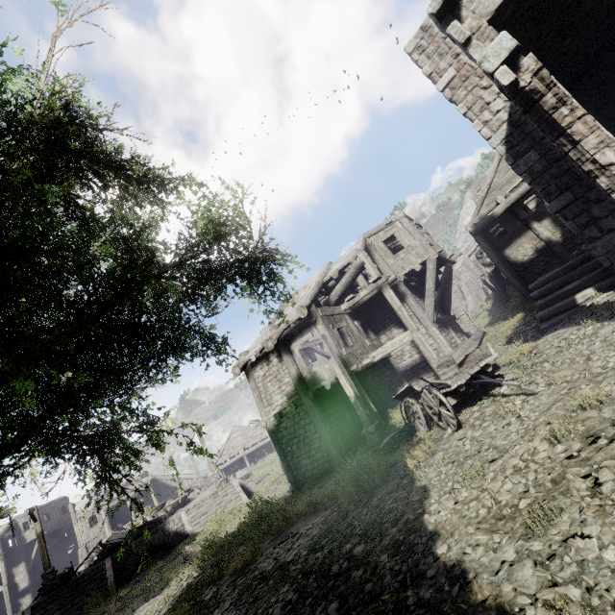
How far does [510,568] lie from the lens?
9.86 ft

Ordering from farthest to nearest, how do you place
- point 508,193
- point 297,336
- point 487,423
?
point 508,193
point 297,336
point 487,423

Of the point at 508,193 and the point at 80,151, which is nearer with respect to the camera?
the point at 80,151

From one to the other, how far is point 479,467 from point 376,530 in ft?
6.86

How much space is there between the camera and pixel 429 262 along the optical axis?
49.3 feet

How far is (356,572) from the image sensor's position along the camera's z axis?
461cm

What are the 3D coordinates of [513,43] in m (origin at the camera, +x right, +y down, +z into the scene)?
(3.23, -4.13, 4.82)

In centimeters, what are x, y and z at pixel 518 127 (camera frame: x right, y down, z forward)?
(665, -568, 970)

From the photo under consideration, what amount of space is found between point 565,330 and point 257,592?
33.0 ft

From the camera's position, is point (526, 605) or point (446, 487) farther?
point (446, 487)

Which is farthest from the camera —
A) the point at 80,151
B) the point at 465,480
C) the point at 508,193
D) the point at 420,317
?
the point at 508,193

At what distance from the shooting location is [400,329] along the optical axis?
51.8ft

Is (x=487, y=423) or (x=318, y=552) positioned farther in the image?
(x=487, y=423)

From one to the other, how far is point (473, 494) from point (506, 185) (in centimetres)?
2119

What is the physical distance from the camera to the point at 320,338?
11.4 metres

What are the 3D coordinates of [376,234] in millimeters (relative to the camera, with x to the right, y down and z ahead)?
(3687, -3893, 16500)

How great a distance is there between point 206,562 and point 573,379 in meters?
12.6

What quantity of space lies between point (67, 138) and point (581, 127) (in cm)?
773

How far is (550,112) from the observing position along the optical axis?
5.21 m

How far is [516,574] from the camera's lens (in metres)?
2.91

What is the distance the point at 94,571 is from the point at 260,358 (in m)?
16.4

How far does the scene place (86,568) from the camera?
66.5ft

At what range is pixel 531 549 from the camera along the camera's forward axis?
304 cm
